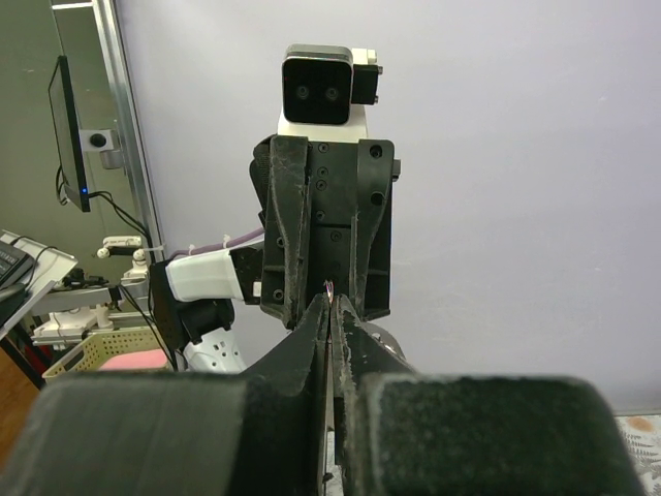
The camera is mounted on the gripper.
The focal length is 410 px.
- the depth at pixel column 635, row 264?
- 75.0 cm
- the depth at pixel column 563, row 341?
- 79.9 cm
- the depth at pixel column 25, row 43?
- 208.6 cm
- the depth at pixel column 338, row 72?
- 23.4 cm
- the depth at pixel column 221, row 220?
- 75.1 cm
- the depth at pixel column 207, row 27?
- 66.0 cm
